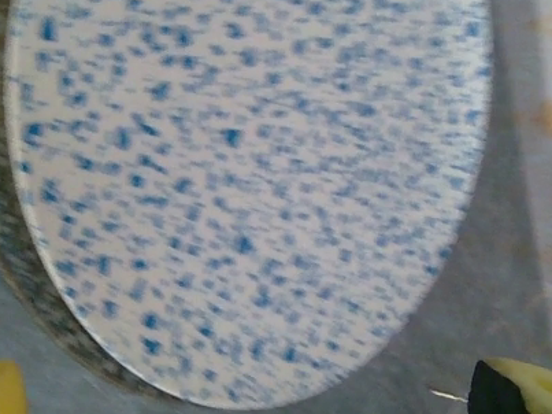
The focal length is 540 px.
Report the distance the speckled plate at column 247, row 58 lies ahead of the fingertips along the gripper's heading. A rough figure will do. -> 13 cm
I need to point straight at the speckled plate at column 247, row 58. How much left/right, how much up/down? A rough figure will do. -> 0 cm right, 3 cm up
